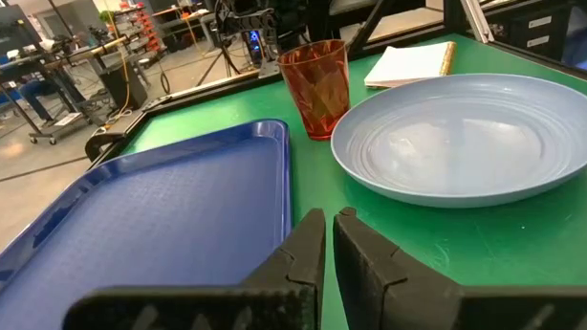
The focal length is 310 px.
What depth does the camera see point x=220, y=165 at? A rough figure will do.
375 mm.
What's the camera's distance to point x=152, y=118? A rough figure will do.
637 mm.
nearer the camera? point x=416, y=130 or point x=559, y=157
Point x=559, y=157.
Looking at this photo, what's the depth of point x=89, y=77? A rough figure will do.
3751 mm.
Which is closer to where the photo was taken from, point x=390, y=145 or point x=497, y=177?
Point x=497, y=177.
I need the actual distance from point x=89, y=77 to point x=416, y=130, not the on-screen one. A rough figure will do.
4417 mm.
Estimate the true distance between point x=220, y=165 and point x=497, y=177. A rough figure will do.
283 mm.
